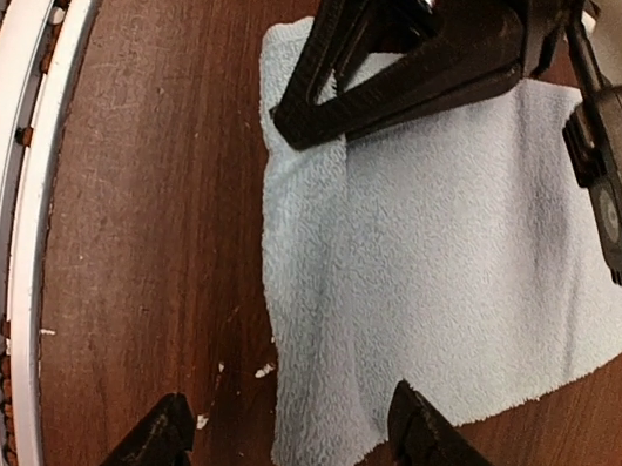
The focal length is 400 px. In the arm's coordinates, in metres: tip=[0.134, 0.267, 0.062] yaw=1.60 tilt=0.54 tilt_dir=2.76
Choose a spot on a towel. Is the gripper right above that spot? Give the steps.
Towel: pixel (433, 257)
Spot straight below the gripper: (272, 378)
Error right in the picture ≈ 0.068 m
Error up in the picture ≈ 0.035 m
Picture right, in the arm's axes = (cos(yaw), sin(yaw)) = (cos(1.60), sin(1.60)) = (-0.029, 1.000)
Picture up, in the arm's axes = (-sin(yaw), cos(yaw)) = (-1.000, -0.029)
Move = error right × picture right + error up × picture up = 0.068 × (-0.029, 1.000) + 0.035 × (-1.000, -0.029) = (-0.037, 0.067) m
Goal = tip + move = (0.134, 0.267) + (-0.037, 0.067) = (0.097, 0.334) m
Distance to move = √((-0.037)² + 0.067²) = 0.077 m
Lined up (within 0.02 m)? 0.077 ≥ 0.02, so no
